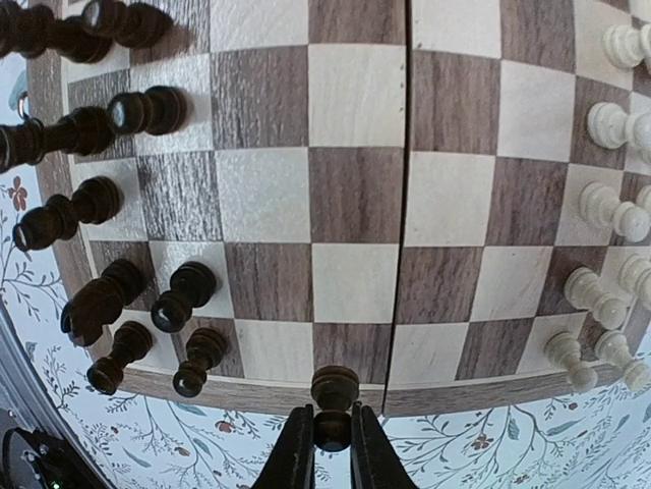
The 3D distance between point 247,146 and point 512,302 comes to 0.108 m.
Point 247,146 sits 0.100 m from the camera.
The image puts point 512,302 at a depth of 0.117 m.
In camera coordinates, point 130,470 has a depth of 0.224 m.
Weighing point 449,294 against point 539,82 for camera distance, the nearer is point 539,82.
